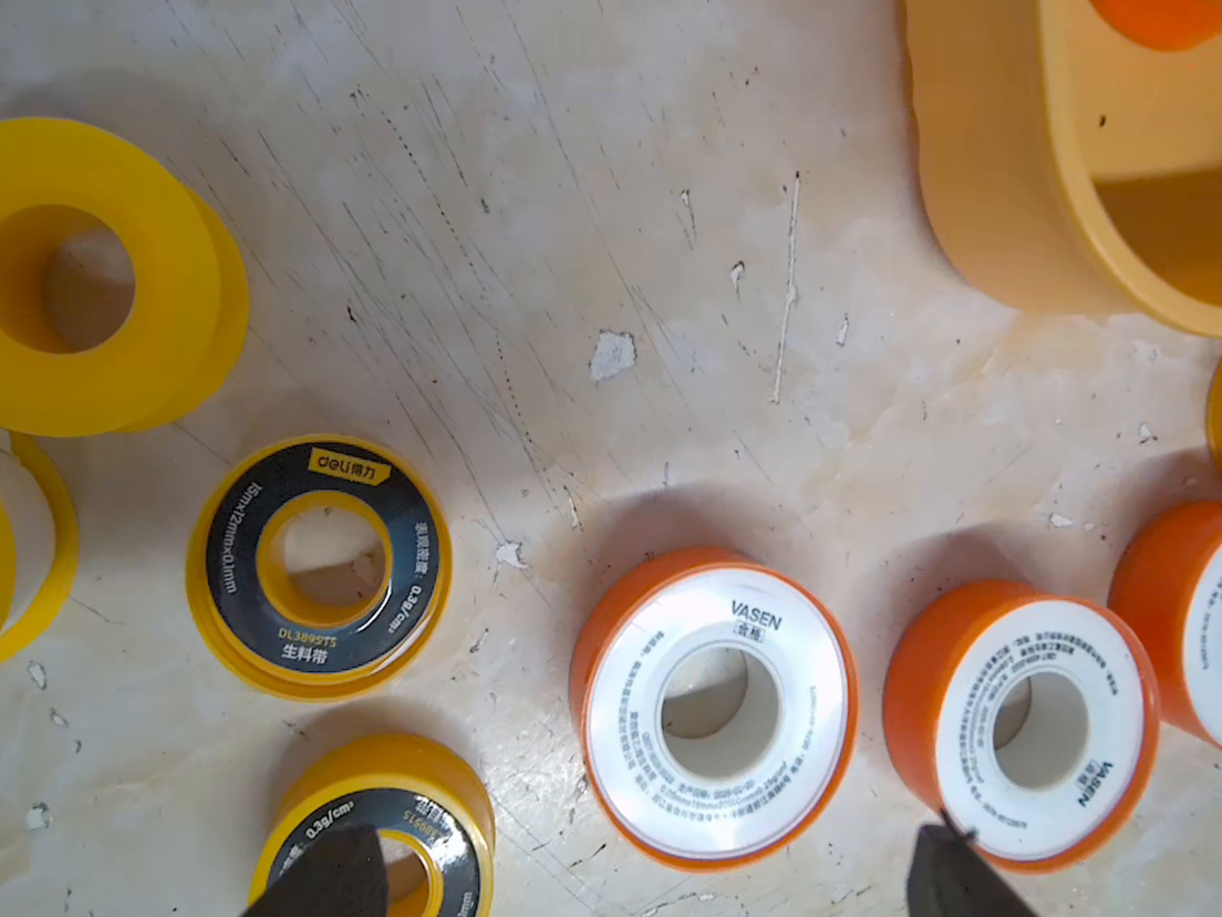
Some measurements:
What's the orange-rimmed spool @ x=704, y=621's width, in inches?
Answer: 2.7 inches.
